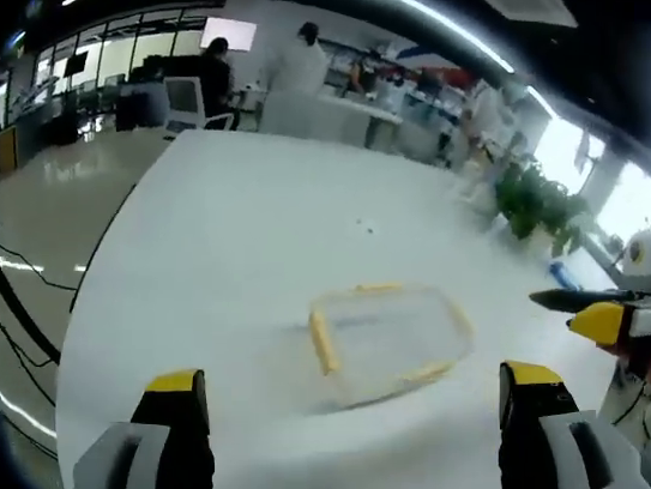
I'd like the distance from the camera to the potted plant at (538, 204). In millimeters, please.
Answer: The camera is 537 mm from the potted plant at (538, 204).
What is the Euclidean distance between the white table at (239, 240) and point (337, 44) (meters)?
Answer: ~5.01 m
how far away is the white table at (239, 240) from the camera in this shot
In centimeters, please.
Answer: Depth: 39 cm.
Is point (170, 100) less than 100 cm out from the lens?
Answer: No.
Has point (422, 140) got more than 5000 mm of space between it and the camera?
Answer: No.
